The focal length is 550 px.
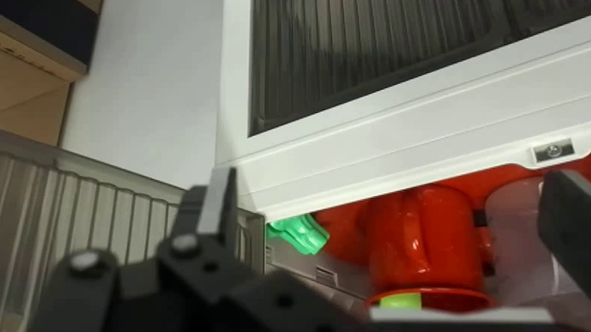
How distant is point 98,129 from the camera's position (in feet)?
3.684

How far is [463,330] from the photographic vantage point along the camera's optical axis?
0.098m

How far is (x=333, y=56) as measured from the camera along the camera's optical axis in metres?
0.398

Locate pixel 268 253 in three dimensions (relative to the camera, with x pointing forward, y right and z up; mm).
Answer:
(443, -21, -69)

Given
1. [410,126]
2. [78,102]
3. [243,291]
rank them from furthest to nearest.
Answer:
[78,102]
[410,126]
[243,291]

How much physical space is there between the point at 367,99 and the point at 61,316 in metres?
0.288

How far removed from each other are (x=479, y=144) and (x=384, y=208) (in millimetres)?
121

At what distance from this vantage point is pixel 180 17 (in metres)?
1.085

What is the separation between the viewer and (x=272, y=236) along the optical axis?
405 mm

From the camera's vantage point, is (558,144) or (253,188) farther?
(253,188)

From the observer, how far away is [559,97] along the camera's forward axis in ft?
0.942

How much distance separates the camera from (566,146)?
286 mm

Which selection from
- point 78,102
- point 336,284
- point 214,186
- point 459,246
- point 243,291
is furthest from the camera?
point 78,102

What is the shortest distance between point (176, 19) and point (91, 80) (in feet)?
0.895

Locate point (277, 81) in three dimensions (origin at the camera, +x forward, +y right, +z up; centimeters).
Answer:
(42.4, -1.4, 6.6)

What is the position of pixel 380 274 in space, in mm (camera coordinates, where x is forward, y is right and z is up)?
(405, 60, -77)

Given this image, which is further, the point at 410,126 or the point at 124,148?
the point at 124,148

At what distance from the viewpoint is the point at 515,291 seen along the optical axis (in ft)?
1.248

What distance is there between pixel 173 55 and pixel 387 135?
792 mm

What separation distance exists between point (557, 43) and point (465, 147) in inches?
2.88

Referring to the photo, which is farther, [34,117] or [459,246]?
[34,117]

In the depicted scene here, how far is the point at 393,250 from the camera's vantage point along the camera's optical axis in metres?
0.398

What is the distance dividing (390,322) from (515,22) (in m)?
0.266
